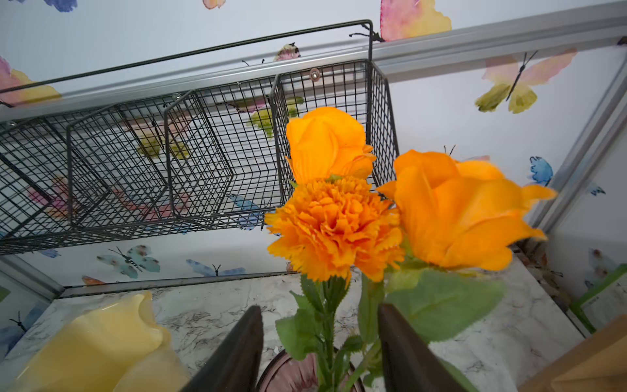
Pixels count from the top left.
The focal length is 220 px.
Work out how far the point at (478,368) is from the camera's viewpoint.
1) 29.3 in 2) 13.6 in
2)

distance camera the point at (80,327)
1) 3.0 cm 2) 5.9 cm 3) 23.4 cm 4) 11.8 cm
3)

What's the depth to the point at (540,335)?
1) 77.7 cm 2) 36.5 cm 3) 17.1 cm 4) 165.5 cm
2)

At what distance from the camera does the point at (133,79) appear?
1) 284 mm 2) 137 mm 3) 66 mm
1)

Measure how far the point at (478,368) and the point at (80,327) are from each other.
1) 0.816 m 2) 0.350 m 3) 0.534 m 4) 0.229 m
3)

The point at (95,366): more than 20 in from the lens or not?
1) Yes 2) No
2)

